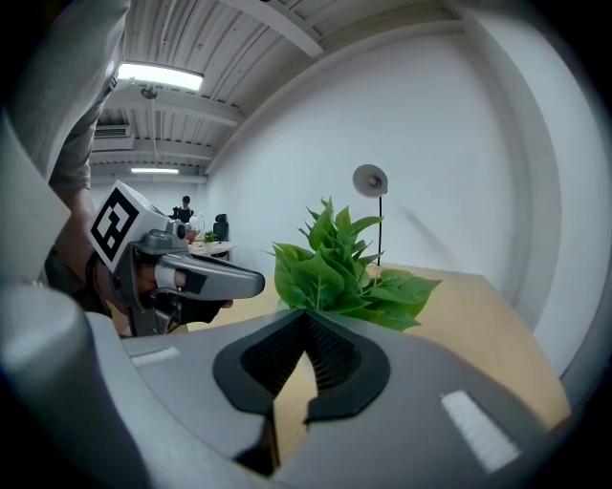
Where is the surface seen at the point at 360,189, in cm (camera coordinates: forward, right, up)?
(57.2, 22.4, 22.5)

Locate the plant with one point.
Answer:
(340, 268)

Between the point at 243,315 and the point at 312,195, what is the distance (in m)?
1.039

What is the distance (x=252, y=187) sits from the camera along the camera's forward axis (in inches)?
70.23

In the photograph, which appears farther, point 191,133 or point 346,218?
point 191,133

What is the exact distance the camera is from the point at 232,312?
37.9cm

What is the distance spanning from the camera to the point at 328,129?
3.239 feet

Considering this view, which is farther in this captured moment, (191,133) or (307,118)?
(191,133)

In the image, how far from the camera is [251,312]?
0.386 m

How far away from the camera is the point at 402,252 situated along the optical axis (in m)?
0.787

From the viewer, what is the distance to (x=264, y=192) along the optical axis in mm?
1628

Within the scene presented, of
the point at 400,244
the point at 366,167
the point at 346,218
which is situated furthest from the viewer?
the point at 400,244

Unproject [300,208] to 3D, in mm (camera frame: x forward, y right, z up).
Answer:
(1285, -65, 308)

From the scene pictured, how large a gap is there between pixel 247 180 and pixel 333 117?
1.413 m

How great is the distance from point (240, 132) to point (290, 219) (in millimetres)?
1791

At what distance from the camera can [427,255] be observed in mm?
689

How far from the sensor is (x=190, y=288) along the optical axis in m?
0.111

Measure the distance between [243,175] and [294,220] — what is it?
1.286 m
